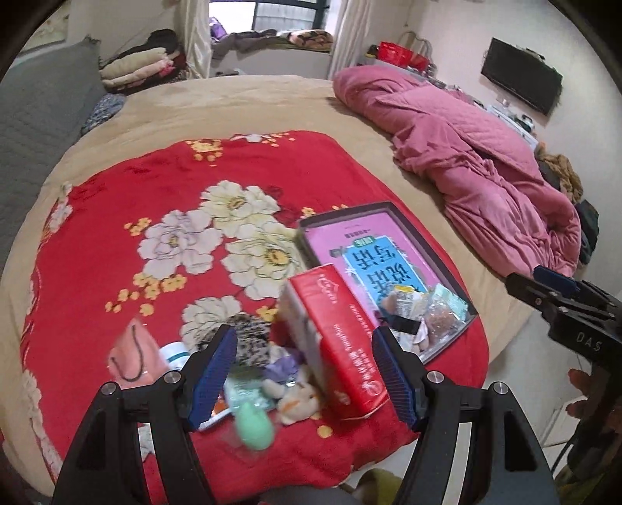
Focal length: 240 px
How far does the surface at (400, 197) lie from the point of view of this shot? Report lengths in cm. It's about 57.8 centimetres away.
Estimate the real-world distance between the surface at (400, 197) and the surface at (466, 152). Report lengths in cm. They're about 33.4 centimetres apart.
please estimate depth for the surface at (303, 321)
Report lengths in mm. I'd estimate 256 millimetres.
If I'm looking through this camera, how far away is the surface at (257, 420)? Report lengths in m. It's 0.206 metres away.
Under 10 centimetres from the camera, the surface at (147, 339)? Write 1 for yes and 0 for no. 0
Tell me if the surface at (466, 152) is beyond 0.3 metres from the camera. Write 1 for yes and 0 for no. 1
